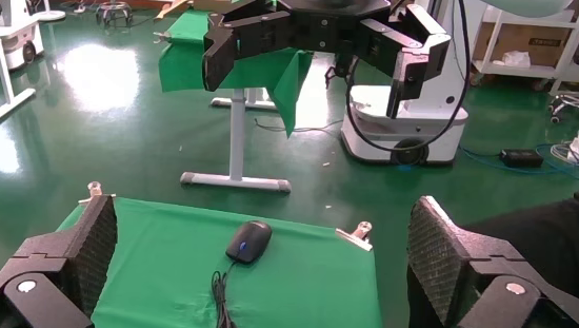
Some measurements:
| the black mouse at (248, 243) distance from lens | 0.79 m |
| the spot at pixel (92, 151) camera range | 2.22 m |
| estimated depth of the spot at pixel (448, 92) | 2.24 m |
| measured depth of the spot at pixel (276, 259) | 0.79 m |
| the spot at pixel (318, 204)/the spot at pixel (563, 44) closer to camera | The spot at pixel (318, 204) |
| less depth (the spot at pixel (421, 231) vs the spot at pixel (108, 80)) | The spot at pixel (421, 231) |
